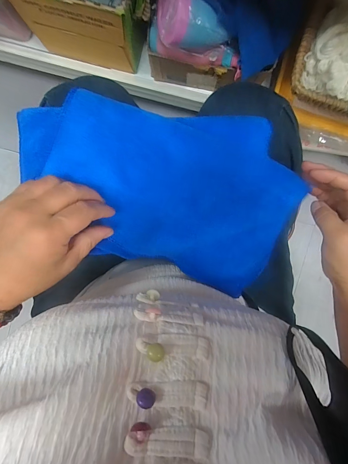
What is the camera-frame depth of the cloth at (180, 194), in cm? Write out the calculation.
Edges: (16, 119), (299, 205)
True size across the line of sight ≈ 33.2 cm
Size in the image = sqrt((299 - 16)^2 + (205 - 119)^2) = 296 px
Focal length ≈ 260 px
Depth = focal length * true size / size in the image = 260 * 33.2 / 296 = 29.2 cm
